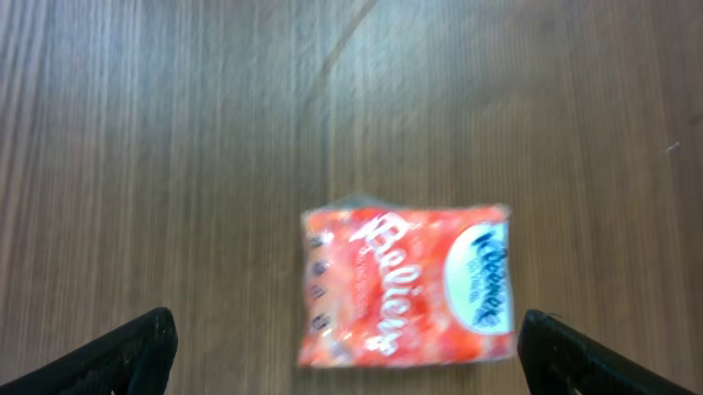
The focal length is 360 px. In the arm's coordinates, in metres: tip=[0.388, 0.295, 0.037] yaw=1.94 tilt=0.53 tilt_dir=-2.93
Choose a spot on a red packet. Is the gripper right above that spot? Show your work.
Red packet: at (409, 294)
Spot straight below the gripper: (343, 314)
Error right in the picture ≈ 0.020 m
Error up in the picture ≈ 0.005 m
Picture right, in the arm's axes = (cos(yaw), sin(yaw)) = (cos(1.94), sin(1.94)) = (-0.361, 0.933)
Picture up, in the arm's axes = (-sin(yaw), cos(yaw)) = (-0.933, -0.361)
Move = error right · picture right + error up · picture up = 0.020 · (-0.361, 0.933) + 0.005 · (-0.933, -0.361) = (-0.012, 0.017) m
New position = tip + move = (0.388, 0.295) + (-0.012, 0.017) = (0.376, 0.312) m
Distance to move = √((-0.012)² + 0.017²) = 0.021 m
Lined up (within 0.02 m)? 0.021 ≥ 0.02, so no
